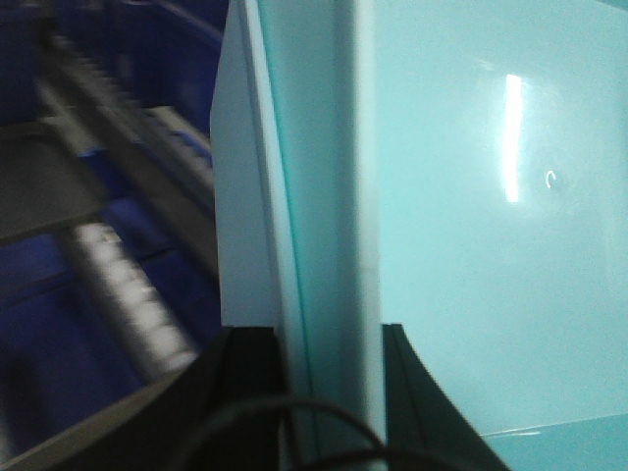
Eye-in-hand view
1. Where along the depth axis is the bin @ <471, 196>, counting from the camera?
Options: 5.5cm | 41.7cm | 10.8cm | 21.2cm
21.2cm
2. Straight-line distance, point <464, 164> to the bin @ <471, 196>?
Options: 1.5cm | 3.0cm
1.5cm
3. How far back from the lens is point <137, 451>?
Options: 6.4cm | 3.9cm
6.4cm
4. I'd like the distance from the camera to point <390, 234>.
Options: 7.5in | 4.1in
7.5in
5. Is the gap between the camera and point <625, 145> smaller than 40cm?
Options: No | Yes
Yes
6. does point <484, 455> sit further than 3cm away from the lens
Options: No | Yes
Yes
